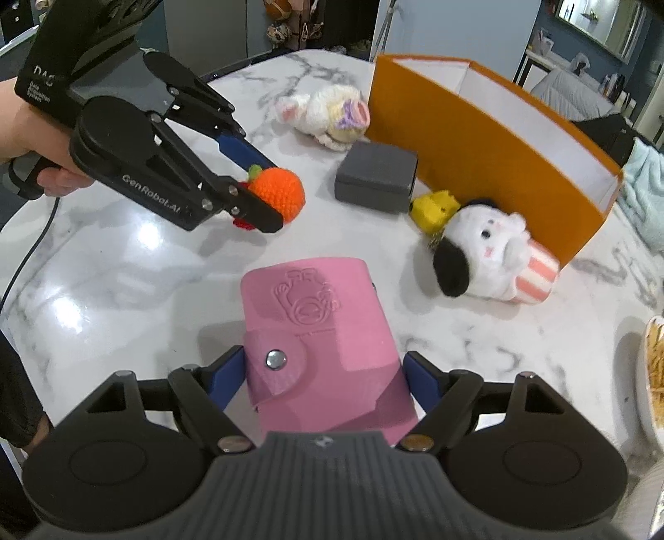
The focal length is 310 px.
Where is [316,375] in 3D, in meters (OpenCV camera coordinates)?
(-0.005, 0.038, 0.121)

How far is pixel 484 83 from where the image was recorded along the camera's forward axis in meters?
0.37

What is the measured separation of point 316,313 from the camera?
136mm

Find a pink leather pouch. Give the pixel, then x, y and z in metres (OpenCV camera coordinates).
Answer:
(319, 327), at (-0.003, 0.020, 0.132)

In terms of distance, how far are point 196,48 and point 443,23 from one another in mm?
1736

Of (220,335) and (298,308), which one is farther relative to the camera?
(220,335)

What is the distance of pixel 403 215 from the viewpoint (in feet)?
0.99

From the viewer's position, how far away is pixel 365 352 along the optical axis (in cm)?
12.8

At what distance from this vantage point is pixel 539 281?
21.1 cm

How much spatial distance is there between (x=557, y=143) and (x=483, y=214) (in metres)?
0.27

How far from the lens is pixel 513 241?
0.21 m

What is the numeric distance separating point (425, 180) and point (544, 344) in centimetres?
21.8

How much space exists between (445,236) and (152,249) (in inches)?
10.18

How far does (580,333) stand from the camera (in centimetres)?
24.7

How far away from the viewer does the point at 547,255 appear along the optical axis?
0.21 m

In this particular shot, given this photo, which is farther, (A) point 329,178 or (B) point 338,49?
(B) point 338,49

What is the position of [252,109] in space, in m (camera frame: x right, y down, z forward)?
(-0.112, -0.251, 0.401)

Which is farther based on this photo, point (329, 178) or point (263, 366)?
point (329, 178)
